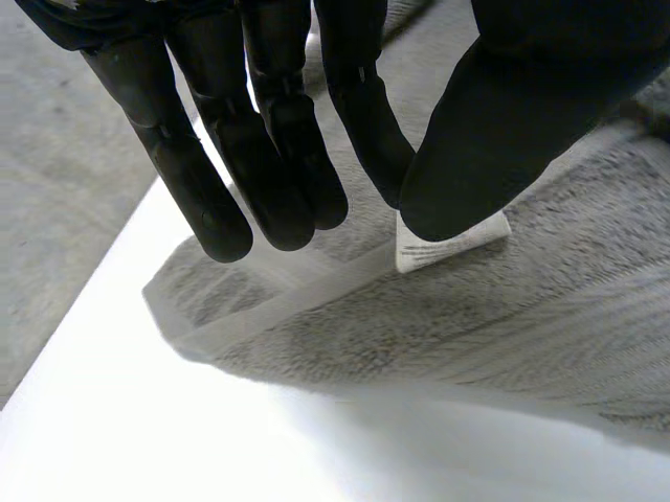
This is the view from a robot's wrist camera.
### Which of pixel 64,445 or pixel 142,226 is the shorter distance from the camera? Tell me briefly.
Going with pixel 64,445.

### Based on this photo, what's the distance between pixel 77,375 and pixel 142,226? Tell me briefly.
They're about 0.213 metres apart.

### Do you think pixel 92,427 or pixel 158,421 is closer to the camera? Tell me briefly.
Pixel 158,421 is in front.

### Where along the depth axis is pixel 77,375, counting from the camera? Tell me briefly.
About 0.389 metres.

### distance camera pixel 311,449
Tell me briefly.
It's roughly 0.178 metres from the lens.

### Does pixel 127,306 fall at a range of less than 0.27 metres from the camera? Return a boolean.
false

